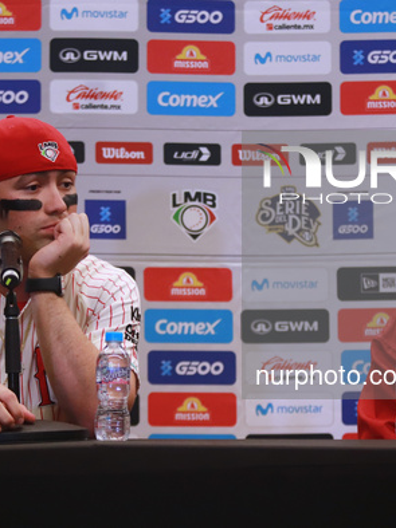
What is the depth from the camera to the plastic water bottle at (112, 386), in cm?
931.8
